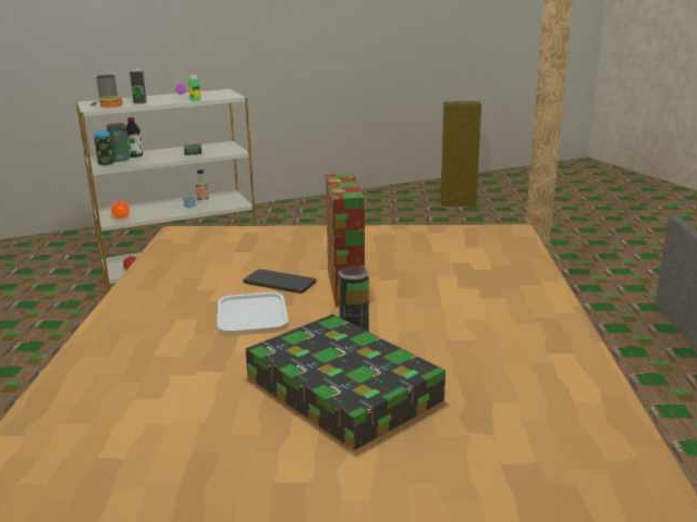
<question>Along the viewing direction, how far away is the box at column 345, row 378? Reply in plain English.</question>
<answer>Roughly 106.7 cm.</answer>
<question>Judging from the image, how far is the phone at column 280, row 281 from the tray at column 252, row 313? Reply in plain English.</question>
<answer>Roughly 15.3 cm in a straight line.</answer>
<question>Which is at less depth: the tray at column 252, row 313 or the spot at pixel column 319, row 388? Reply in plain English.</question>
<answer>The spot at pixel column 319, row 388 is nearer the lens.</answer>
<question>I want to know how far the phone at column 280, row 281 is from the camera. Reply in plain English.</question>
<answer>Its depth is about 153.0 cm.</answer>
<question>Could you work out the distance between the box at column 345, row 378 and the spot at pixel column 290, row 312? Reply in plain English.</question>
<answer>Close to 36.4 cm.</answer>
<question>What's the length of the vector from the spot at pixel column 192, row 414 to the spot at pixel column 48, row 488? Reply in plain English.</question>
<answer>Roughly 23.0 cm in a straight line.</answer>
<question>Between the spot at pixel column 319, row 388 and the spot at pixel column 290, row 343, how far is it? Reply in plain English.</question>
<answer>approx 15.0 cm</answer>
